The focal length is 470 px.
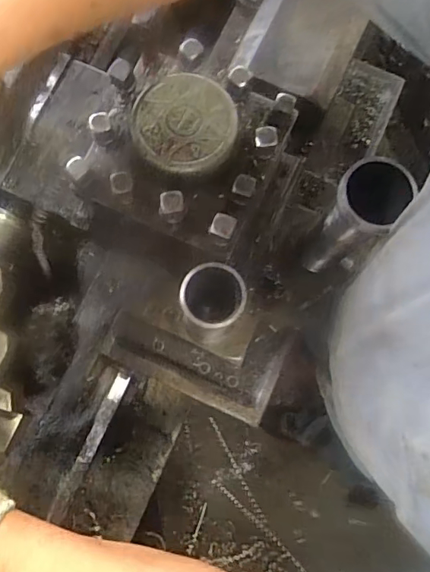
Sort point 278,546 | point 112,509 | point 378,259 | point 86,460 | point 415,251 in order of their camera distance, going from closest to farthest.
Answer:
point 415,251 < point 378,259 < point 86,460 < point 112,509 < point 278,546

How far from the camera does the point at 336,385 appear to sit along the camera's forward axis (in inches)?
18.06

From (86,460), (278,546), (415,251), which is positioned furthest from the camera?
(278,546)

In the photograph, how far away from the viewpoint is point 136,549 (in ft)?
1.131

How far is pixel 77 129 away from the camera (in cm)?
53.8

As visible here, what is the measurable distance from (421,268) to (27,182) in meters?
0.425

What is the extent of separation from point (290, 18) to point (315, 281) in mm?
288

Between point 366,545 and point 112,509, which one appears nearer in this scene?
point 112,509

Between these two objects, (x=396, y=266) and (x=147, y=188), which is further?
(x=147, y=188)

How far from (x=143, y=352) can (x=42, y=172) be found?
0.775 ft

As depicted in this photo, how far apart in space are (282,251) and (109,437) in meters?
0.324

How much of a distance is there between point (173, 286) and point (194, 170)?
0.710ft

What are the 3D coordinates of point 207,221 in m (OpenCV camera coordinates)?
(-0.006, -0.054, 0.393)

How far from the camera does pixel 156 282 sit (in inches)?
21.74

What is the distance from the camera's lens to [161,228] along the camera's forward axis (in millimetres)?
395

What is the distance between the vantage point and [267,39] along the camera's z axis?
503 mm

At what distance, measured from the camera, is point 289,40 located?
504 millimetres

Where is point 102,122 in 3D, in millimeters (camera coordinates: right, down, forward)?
(-91, -134, 379)

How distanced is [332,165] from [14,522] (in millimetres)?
499

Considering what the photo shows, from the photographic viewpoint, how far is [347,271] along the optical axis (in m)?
0.545

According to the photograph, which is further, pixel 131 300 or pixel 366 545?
pixel 366 545

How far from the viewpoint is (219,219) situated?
349mm

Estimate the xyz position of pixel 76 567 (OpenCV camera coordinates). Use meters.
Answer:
(-0.091, 0.186, 0.314)
